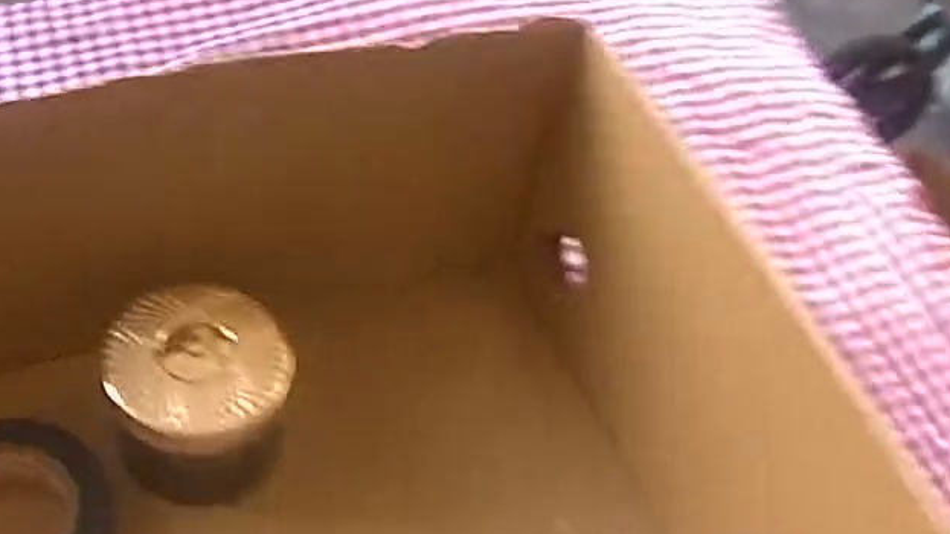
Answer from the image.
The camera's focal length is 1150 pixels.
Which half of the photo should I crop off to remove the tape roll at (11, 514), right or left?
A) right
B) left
B) left
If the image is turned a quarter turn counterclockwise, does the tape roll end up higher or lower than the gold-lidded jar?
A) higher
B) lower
B) lower
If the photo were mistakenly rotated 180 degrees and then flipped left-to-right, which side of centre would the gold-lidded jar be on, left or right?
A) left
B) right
A) left
